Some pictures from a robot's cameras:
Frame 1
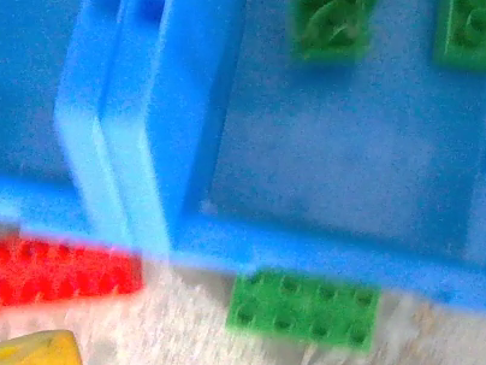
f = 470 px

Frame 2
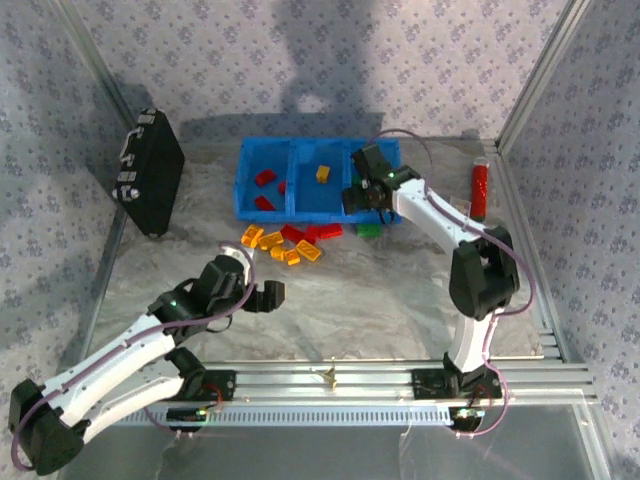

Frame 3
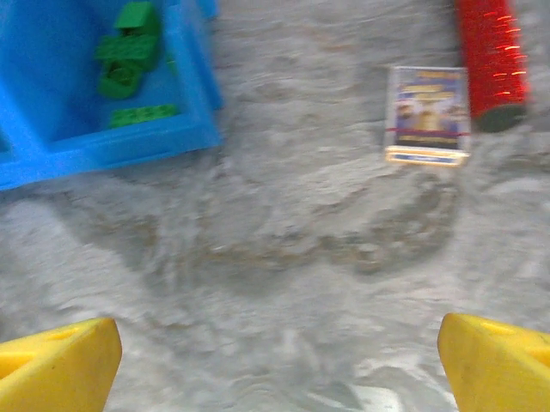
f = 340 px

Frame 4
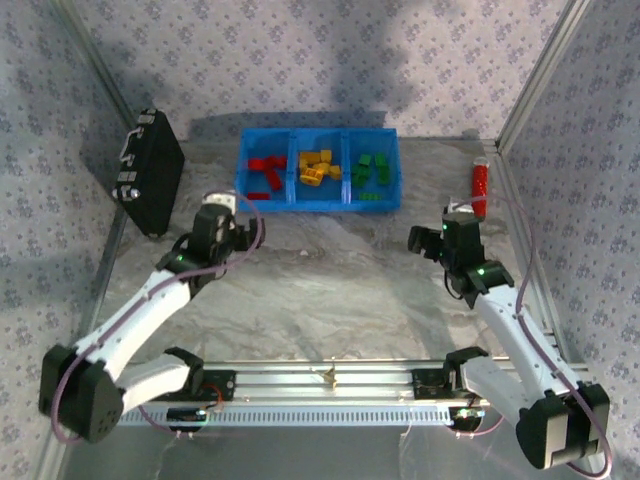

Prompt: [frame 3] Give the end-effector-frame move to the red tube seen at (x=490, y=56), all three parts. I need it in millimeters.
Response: 172 mm to the right, then 67 mm up, then 223 mm forward

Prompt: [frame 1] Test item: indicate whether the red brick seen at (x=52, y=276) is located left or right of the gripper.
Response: left

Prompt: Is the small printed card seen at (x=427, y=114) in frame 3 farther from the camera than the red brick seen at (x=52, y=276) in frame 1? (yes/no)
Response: yes

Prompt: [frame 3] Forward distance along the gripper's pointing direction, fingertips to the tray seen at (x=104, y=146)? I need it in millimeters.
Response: about 201 mm

